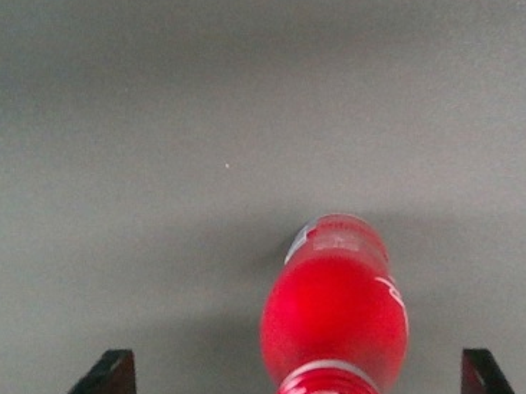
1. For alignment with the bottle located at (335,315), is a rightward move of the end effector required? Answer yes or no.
yes
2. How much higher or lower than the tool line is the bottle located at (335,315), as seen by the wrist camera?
up: 0.5 in
